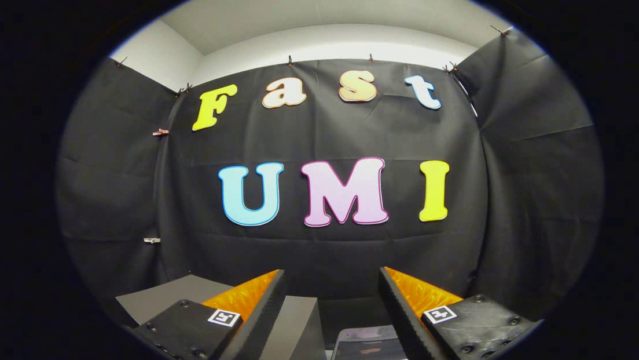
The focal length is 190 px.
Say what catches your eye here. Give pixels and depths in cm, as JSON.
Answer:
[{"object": "booth wall", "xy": [328, 248], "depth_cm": 74.6}]

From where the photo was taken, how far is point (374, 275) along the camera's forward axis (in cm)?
69.6

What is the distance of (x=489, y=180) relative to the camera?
26.64 inches

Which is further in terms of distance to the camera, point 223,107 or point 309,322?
point 223,107

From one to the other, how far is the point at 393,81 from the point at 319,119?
1.607ft

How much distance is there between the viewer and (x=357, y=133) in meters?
0.815

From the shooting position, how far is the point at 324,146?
0.827 metres

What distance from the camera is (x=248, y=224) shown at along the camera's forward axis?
807mm

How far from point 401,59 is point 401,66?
10.6cm

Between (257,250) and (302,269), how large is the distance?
227 mm

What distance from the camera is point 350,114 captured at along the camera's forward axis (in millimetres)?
835

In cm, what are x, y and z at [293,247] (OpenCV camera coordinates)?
(-11.7, 33.2, 76.5)

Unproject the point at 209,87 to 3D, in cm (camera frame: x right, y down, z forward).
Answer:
(-75.8, -73.6, 97.9)

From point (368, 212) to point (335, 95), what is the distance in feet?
2.147

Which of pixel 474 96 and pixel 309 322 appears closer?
pixel 309 322

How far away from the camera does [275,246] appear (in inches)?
30.49

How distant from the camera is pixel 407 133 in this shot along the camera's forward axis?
2.589 ft

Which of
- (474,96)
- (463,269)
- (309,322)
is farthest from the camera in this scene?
(474,96)
